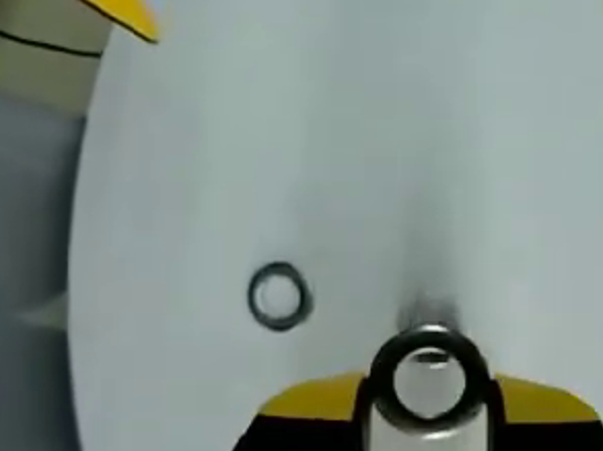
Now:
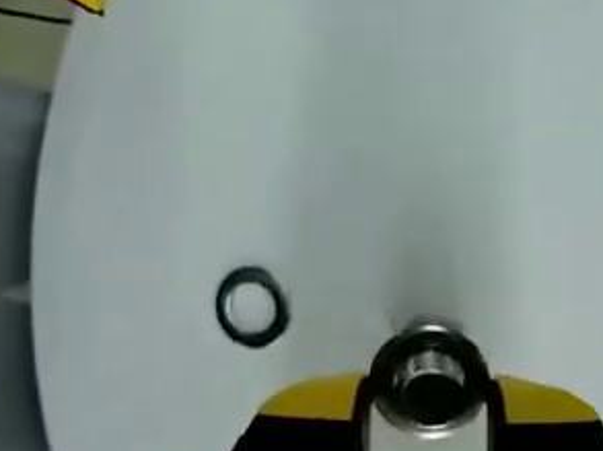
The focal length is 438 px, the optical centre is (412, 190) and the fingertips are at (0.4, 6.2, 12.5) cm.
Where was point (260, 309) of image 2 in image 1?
[286, 298]
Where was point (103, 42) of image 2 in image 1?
[135, 70]
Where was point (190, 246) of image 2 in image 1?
[222, 246]
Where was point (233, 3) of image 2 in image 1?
[254, 40]
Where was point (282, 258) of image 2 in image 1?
[305, 254]
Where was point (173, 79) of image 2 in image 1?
[203, 105]
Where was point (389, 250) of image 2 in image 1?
[397, 249]
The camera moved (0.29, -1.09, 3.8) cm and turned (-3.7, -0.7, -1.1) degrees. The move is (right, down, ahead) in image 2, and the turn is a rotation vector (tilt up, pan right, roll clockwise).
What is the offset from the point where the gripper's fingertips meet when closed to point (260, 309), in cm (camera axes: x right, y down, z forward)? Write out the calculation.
In image 1: (286, 298)
Lens distortion: significant, but it mostly cancels in the depth
Without the rotation = (286, 298) rotated by (3.7, 0.7, 1.1) degrees = (292, 266)
Shift in y = 266 - 309 = -43 px
Pixels from centre = 266 - 190 = 76 px
Depth = (focal length · move down - pixels from centre · move ahead) / shift = (438 · (-1.09) - 76 · 3.8) / (-43) = (-477.42 - 288.8) / (-43) = -766.22 / (-43) = 17.8 cm
Right of the camera ≈ -6.6 cm
Down from the camera ≈ 5.2 cm
Offset = (right, down, depth) - fingertips = (-6.6, 5.2, 17.8) - (0.4, 6.2, 12.5) = (-7.0, -1.0, 5.3) cm
Is that point where the fingertips would close? no
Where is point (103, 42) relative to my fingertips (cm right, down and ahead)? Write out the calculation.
In image 1: (135, 70)
Lens distortion: too large to triangulate
Depth ≈ 20.1 cm
Right of the camera ≈ -18.3 cm
Down from the camera ≈ -8.8 cm
Offset = (right, down, depth) - fingertips = (-18.3, -8.8, 20.1) - (0.4, 6.2, 12.5) = (-18.7, -15.0, 7.6) cm
Is that point where the fingertips would close? no
